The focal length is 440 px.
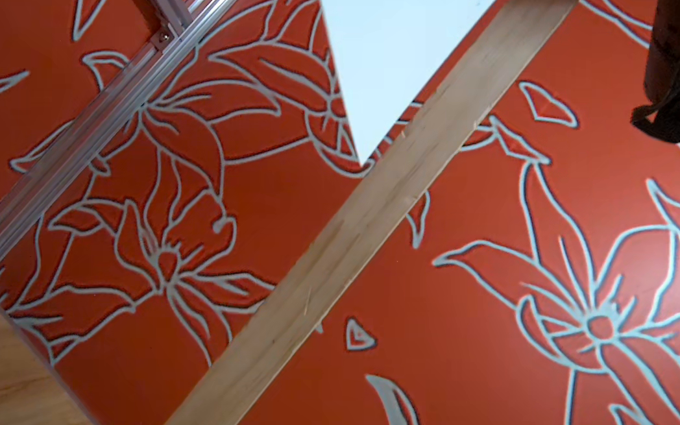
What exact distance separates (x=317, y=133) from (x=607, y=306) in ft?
1.324

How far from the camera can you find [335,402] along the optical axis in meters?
0.518

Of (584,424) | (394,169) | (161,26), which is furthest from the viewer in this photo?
(161,26)

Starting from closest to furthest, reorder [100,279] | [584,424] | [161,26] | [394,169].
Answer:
[394,169], [584,424], [100,279], [161,26]

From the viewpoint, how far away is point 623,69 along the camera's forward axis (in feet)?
1.958

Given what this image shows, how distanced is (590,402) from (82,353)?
61.9 centimetres

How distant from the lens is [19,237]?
1.852 feet

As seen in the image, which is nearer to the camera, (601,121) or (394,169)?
(394,169)

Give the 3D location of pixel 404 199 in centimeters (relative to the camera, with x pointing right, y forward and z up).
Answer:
(3.2, 22.9, 0.6)

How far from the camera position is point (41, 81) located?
49.4 centimetres

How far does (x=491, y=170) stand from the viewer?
573mm

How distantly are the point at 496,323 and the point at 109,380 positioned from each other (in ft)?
1.587

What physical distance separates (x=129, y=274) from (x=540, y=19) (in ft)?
1.717

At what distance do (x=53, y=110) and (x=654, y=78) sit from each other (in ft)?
1.986

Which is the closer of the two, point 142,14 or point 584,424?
point 584,424

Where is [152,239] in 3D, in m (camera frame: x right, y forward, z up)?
(-0.252, 0.564, -0.034)

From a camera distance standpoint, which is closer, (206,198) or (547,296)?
(547,296)

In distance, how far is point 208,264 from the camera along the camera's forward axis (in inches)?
21.89

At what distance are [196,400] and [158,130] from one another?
472 millimetres

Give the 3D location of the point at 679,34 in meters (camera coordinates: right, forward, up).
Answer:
(0.170, 0.239, 0.083)

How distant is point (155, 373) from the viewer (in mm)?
527

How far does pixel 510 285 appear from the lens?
54.3 cm

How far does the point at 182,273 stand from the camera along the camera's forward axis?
554 millimetres
